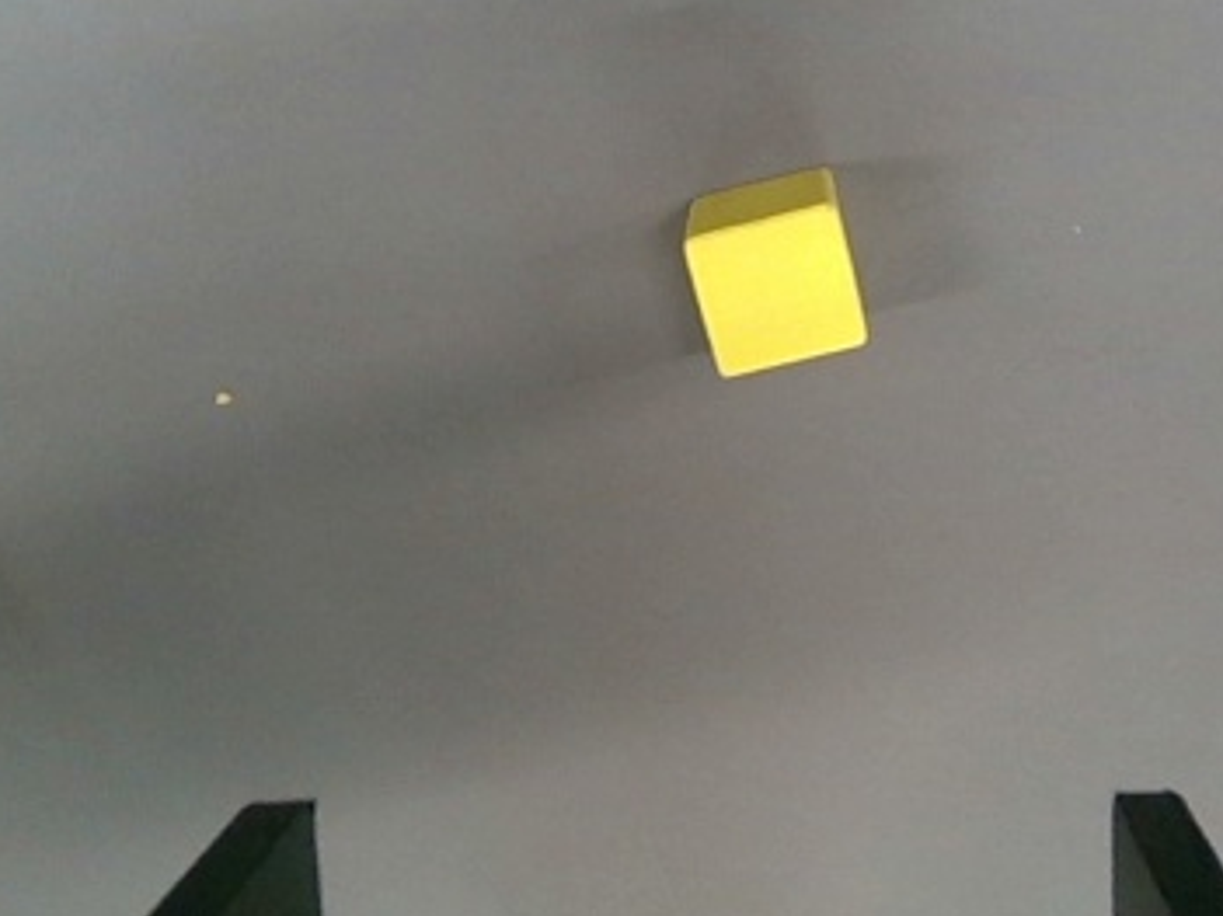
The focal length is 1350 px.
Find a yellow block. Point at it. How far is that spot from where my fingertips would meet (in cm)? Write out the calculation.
Where the fingertips would meet: pixel (717, 820), depth ≈ 16.4 cm
Yellow block: pixel (771, 255), depth ≈ 41.7 cm
Forward = object depth - fingertip depth = 41.7 - 16.4 = 25.3 cm
Right of the fingertips ≈ 0.0 cm
Down from the fingertips ≈ -8.2 cm
Total distance = √(forward² + right² + down²) = √(25.3² + 0.0² + (-8.2)²) = 26.6 cm
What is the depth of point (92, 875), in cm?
57.0
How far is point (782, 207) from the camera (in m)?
0.42
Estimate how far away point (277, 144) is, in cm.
45.4
